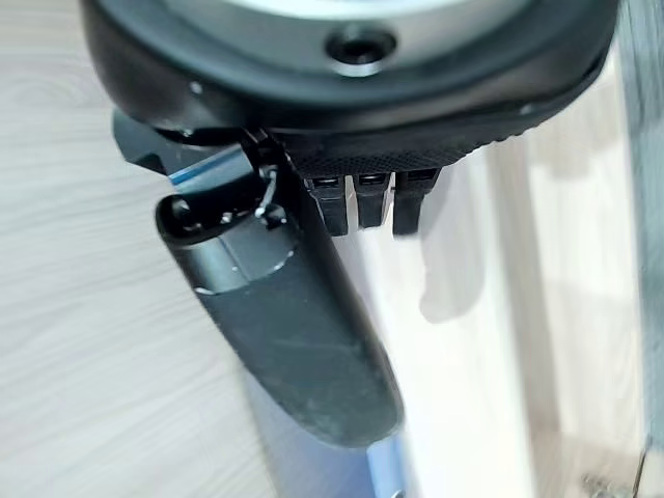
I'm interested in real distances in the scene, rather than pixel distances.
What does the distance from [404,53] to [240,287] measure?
0.159ft

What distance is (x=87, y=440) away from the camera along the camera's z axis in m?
0.273

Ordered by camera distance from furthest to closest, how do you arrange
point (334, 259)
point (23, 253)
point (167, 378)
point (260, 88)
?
point (167, 378)
point (23, 253)
point (334, 259)
point (260, 88)

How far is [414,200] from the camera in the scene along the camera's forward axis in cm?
12.5

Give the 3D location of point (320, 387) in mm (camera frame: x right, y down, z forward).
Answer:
(-3, 34, 84)

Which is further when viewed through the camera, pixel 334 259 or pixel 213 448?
pixel 213 448

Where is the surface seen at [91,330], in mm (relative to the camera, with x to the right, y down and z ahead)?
(-211, 63, 278)

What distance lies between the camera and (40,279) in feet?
0.848

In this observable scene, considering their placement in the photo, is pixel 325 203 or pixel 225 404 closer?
pixel 325 203

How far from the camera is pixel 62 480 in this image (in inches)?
10.24

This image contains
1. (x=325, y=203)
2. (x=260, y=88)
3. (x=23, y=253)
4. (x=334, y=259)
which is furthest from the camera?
(x=23, y=253)

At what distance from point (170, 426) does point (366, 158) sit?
355 millimetres

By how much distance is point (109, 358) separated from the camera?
0.285 m

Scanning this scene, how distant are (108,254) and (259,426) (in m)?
0.251

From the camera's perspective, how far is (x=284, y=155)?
6.2cm

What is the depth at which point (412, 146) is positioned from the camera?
0.200 feet

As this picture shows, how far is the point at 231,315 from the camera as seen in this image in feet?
0.219

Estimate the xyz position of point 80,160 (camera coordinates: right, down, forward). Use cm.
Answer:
(-22.1, -8.8, 27.7)

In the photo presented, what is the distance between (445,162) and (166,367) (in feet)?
1.100

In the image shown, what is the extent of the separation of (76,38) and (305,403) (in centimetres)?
37.6

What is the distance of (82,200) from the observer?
0.277 meters

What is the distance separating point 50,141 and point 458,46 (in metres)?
0.346

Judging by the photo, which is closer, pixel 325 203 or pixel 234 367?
pixel 325 203
